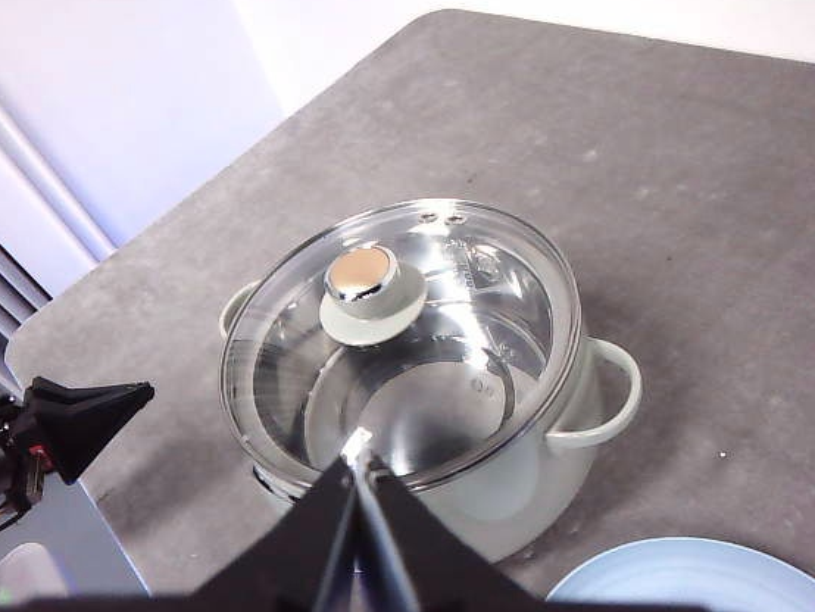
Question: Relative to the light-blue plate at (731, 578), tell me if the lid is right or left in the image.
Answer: left

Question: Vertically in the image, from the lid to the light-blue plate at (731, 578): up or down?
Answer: down

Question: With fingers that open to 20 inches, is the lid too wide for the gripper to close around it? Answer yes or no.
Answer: no

